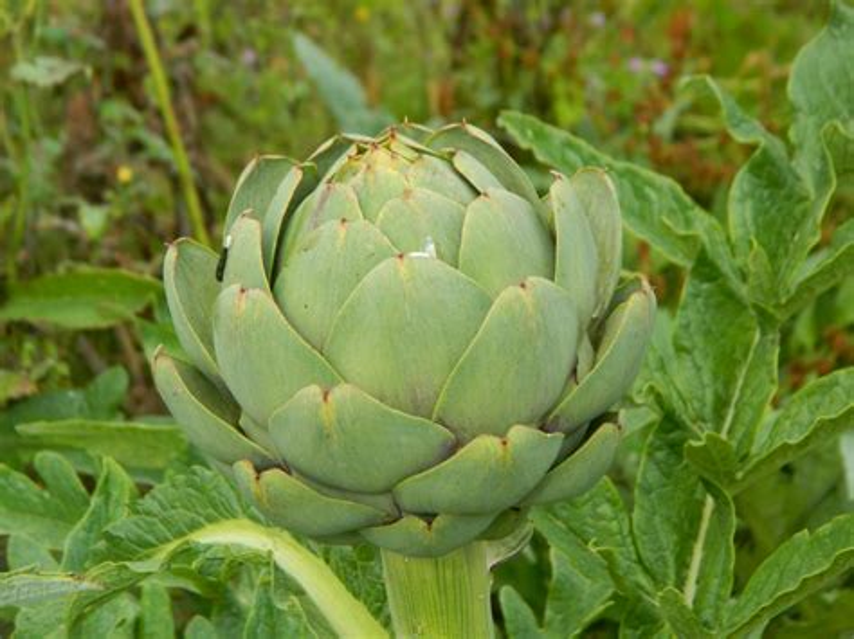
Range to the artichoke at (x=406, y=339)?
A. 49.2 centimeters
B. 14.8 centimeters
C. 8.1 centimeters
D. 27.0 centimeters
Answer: A
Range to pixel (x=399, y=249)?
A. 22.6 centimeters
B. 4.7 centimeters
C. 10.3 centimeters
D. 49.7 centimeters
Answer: D
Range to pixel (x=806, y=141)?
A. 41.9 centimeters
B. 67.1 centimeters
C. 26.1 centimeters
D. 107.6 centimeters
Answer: B
